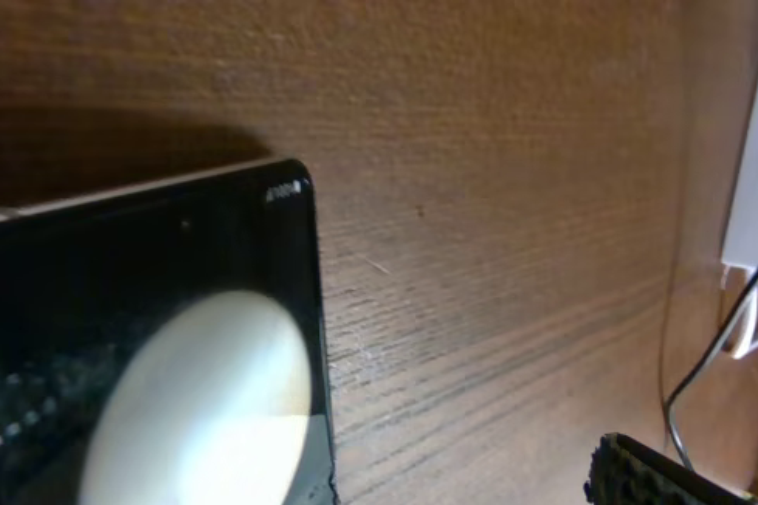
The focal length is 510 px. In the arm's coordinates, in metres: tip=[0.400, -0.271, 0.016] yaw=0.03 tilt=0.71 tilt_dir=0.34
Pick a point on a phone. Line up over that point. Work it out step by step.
Phone: at (30, 296)
Where the gripper would land: (271, 390)
Gap right in the picture ≈ -0.047 m
Gap up in the picture ≈ 0.037 m
Picture right, in the arm's axes = (cos(yaw), sin(yaw)) = (cos(0.03), sin(0.03)) = (1.000, 0.030)
Picture up, in the arm's axes = (-sin(yaw), cos(yaw)) = (-0.030, 1.000)
Move = gap right × picture right + gap up × picture up = -0.047 × (1.000, 0.030) + 0.037 × (-0.030, 1.000) = (-0.048, 0.036) m
New position = tip + move = (0.400, -0.271) + (-0.048, 0.036) = (0.352, -0.235) m
Distance to move = √((-0.048)² + 0.036²) = 0.060 m
Already lined up (within 0.02 m)? 0.060 ≥ 0.02, so no
